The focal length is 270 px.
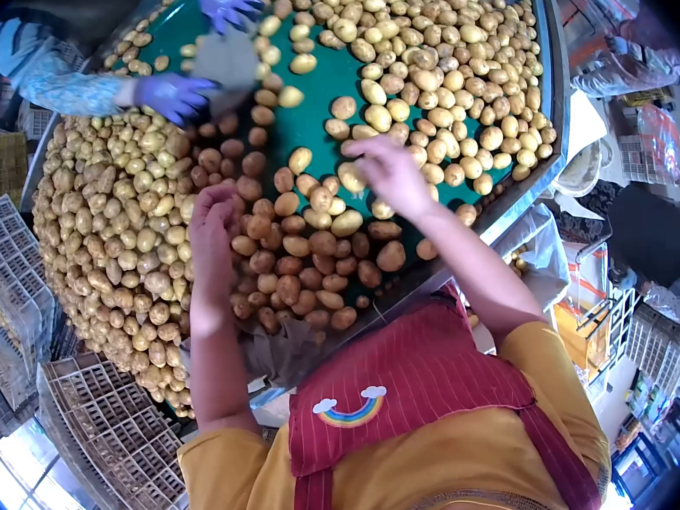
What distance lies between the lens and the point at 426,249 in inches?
17.57

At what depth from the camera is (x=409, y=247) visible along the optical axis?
45.9cm

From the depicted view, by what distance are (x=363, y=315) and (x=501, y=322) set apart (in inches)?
9.85

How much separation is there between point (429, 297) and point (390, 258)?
9.2cm

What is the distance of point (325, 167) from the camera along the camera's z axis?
1.471 ft

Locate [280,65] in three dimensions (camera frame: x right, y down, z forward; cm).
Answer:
(-11.1, -36.8, 41.1)

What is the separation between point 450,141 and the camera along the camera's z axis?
411 millimetres

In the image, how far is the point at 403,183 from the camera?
31.8 centimetres

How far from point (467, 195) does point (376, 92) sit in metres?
0.249

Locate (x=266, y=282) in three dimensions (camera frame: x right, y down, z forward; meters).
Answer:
(-0.132, 0.049, 0.464)

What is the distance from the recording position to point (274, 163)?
44.8 cm

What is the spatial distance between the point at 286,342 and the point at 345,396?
25.5 centimetres

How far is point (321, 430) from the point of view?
0.619ft

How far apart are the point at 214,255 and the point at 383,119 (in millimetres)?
336

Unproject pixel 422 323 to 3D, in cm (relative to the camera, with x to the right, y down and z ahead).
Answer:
(11.4, 9.4, 34.7)

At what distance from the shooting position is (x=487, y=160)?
411 mm

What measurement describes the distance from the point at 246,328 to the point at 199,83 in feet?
1.507

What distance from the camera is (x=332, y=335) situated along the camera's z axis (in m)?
0.479
